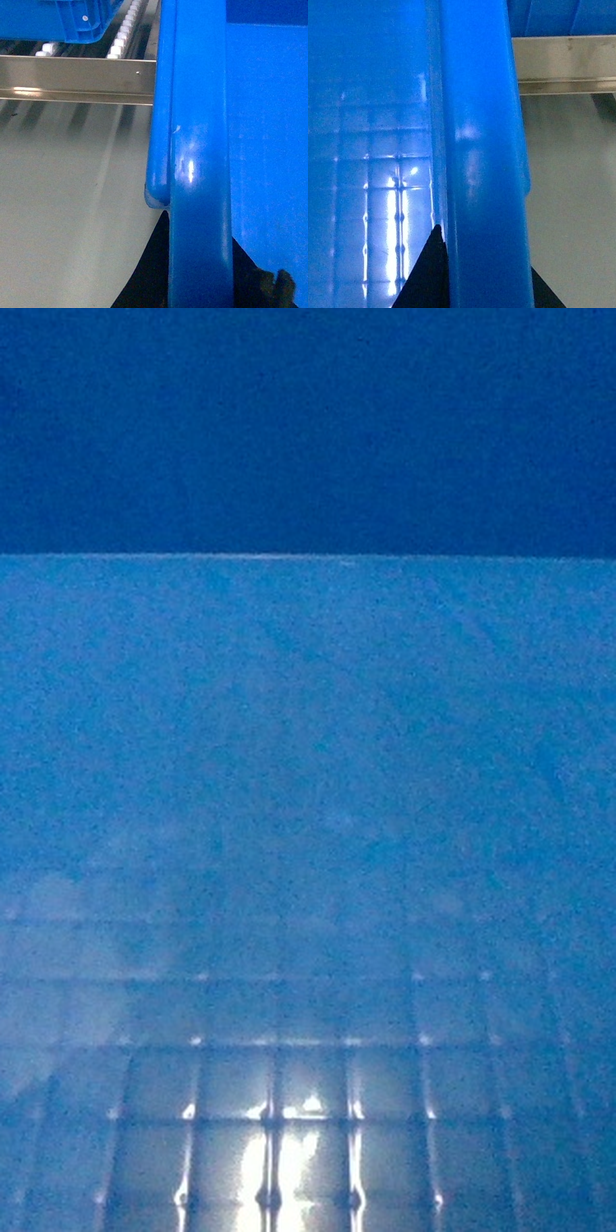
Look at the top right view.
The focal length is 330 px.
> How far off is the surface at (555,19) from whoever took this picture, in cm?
Roughly 46.2 centimetres.
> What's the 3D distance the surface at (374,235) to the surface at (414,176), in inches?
Looks like 1.9 inches.
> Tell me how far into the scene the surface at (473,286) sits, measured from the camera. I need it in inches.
2.6 inches, roughly.
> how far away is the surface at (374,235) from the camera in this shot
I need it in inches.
8.3 inches from the camera.
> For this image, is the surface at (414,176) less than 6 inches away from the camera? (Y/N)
N
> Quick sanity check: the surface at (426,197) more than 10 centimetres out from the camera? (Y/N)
Y
